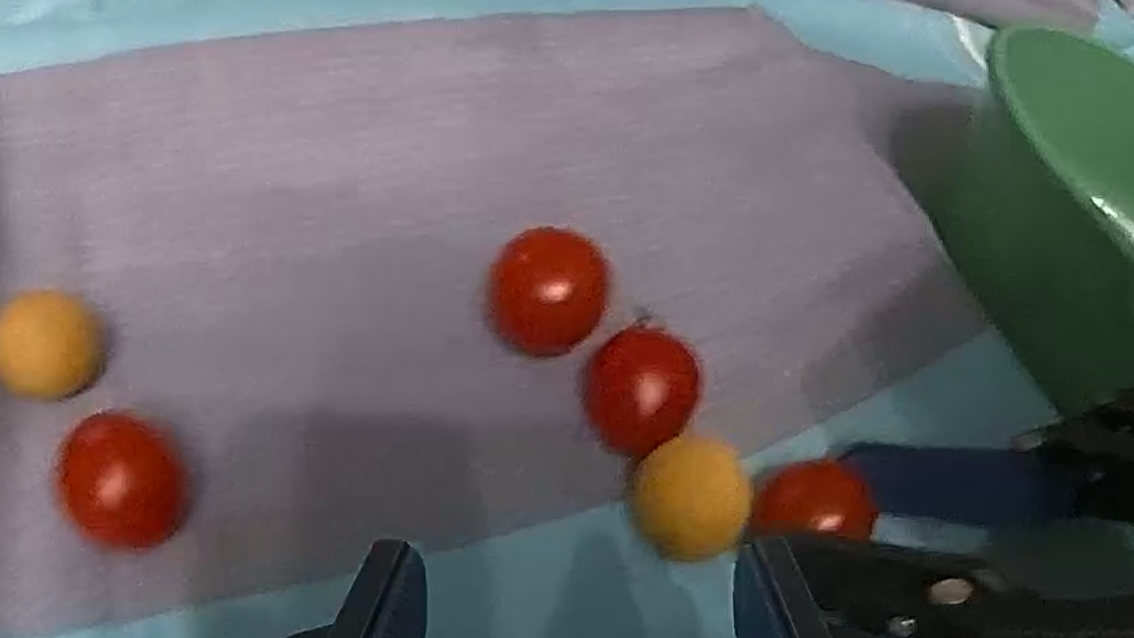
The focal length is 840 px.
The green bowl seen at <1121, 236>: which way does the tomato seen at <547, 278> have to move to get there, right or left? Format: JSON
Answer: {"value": "right"}
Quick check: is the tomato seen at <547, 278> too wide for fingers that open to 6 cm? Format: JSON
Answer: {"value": false}
